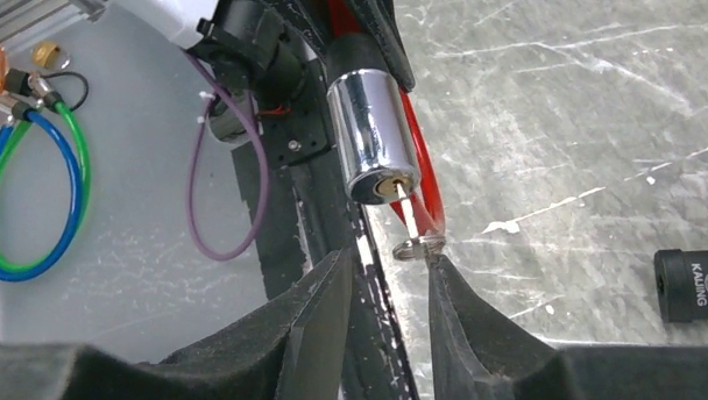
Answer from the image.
From the viewpoint of this photo, the point at (325, 233) is 521 mm away.
In this photo, of the small black padlock at pixel (701, 284) and the point at (369, 8), the more distant one is the small black padlock at pixel (701, 284).
The distance from the camera to the point at (276, 390) comes out to 69 mm.
Of the two, the point at (56, 41) and the point at (666, 162), the farther is the point at (56, 41).
The distance between the lens and the point at (178, 262) is 578 mm.
From the lens, the point at (447, 184) is about 486 mm away.
